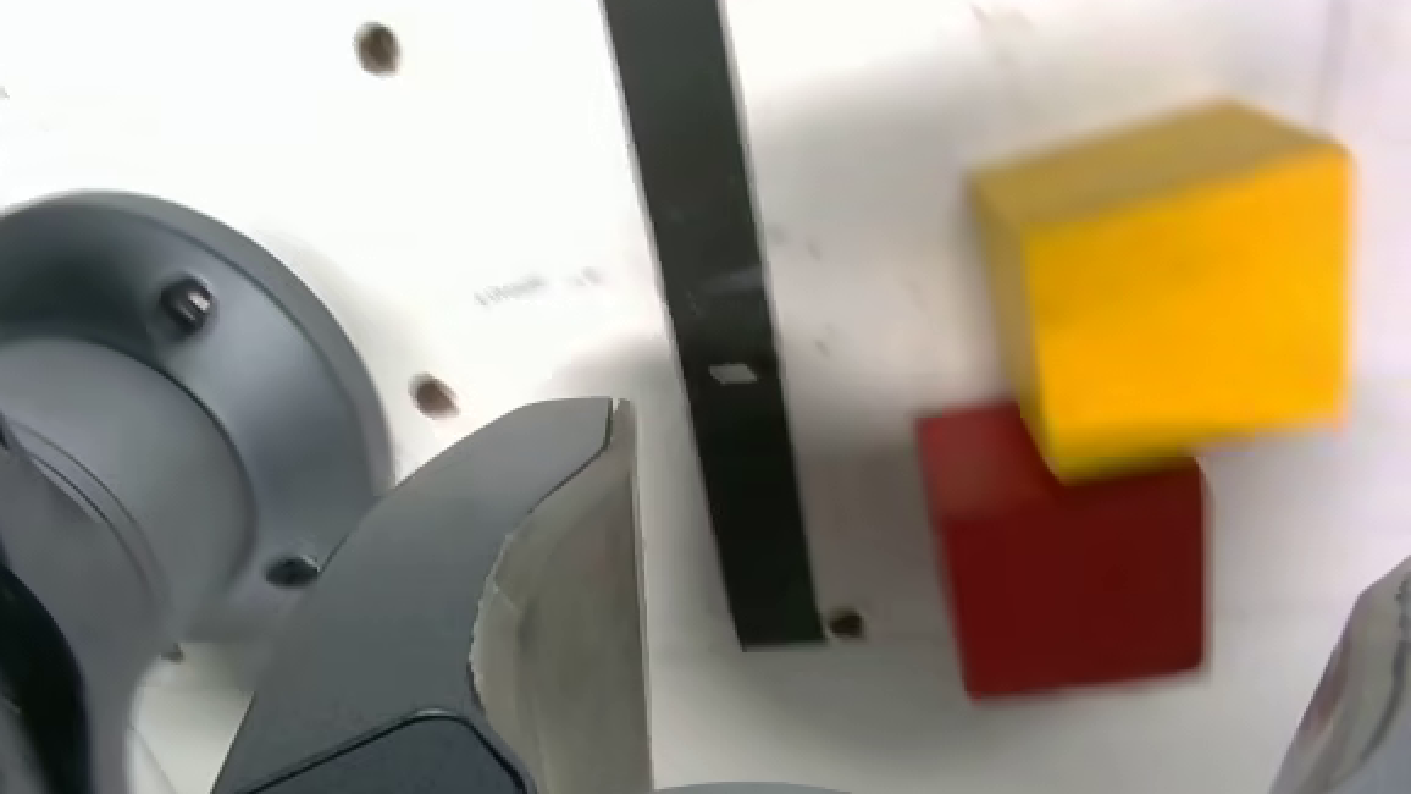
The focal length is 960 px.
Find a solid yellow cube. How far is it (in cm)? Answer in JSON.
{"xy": [1163, 257], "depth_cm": 12.8}
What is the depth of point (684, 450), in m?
0.198
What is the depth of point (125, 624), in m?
0.155
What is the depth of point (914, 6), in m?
0.152
